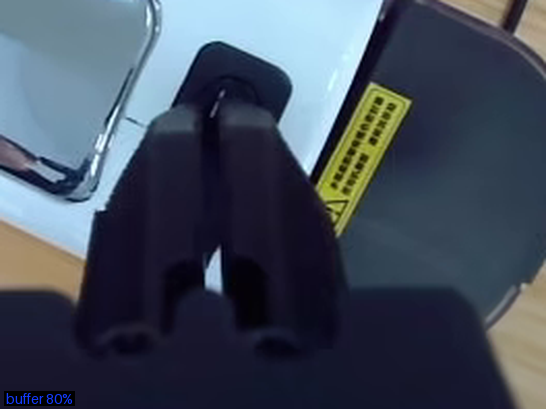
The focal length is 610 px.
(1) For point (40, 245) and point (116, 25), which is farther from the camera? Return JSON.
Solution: {"answer": "point (40, 245)"}
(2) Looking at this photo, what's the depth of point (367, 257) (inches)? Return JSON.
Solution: {"answer_in": 7.2}
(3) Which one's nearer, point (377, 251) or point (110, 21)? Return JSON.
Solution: {"answer": "point (110, 21)"}
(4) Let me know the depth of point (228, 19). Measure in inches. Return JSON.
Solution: {"answer_in": 4.9}
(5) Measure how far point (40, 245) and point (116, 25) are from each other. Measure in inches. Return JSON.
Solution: {"answer_in": 11.0}
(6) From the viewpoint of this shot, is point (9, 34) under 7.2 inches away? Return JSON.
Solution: {"answer": true}
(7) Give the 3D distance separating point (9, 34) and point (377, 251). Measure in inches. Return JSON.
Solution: {"answer_in": 4.5}
